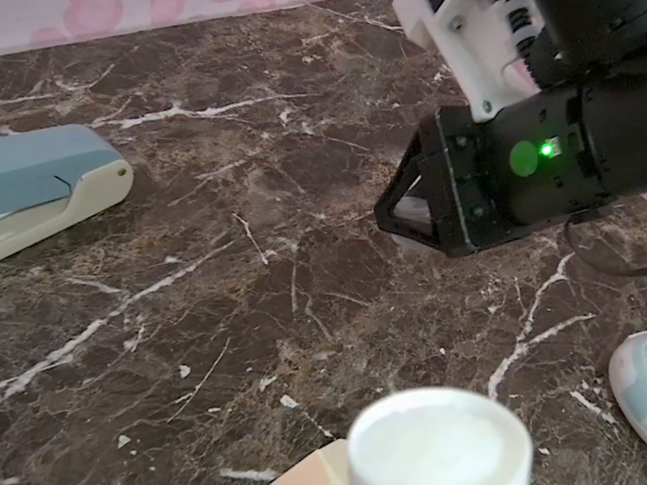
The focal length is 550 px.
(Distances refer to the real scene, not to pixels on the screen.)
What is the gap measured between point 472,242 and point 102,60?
0.454 m

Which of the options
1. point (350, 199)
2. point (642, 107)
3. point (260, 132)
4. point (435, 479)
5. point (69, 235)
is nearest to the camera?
point (435, 479)

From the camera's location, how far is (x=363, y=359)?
15.42 inches

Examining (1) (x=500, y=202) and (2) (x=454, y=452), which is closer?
(2) (x=454, y=452)

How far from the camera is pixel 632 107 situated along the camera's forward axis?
195 mm

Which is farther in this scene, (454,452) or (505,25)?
(505,25)

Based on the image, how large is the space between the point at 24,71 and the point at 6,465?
0.347 meters

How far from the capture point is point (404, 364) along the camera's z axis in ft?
1.290

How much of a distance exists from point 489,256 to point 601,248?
13.4 cm

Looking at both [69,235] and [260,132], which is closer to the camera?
[69,235]

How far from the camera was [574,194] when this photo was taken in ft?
0.750

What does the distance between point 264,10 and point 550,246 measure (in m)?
0.456

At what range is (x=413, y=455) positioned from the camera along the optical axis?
0.062m

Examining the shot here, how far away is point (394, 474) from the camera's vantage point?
0.060 m

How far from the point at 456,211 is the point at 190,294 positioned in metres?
0.229

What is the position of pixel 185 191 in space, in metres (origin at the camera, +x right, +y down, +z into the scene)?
(-0.105, -0.036, 0.479)

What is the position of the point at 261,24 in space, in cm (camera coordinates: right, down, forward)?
(-6.2, -23.0, 67.5)

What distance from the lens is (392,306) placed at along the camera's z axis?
1.401ft

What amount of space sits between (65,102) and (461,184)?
0.402 meters

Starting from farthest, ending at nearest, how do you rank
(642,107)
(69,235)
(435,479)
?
(69,235) → (642,107) → (435,479)

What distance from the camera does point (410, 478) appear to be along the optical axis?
0.059 m

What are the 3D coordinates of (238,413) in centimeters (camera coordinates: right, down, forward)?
(-5.0, 10.2, 35.5)

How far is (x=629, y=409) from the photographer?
0.370 m
